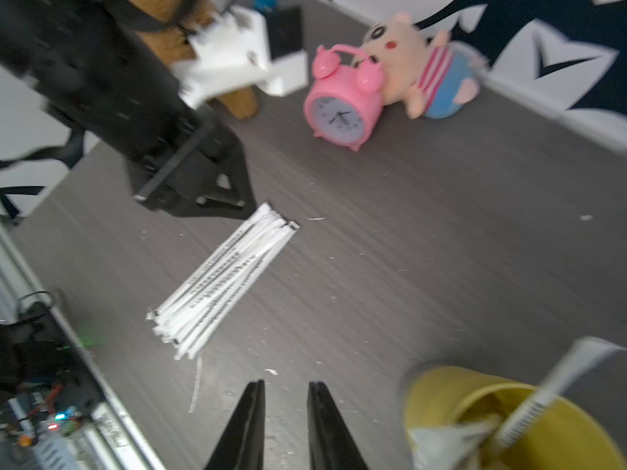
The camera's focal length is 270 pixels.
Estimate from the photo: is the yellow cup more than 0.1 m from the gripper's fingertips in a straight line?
Yes.
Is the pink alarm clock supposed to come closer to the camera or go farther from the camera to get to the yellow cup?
Closer.
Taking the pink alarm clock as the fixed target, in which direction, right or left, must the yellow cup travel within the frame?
Left.
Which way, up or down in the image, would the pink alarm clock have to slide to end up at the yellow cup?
Down.
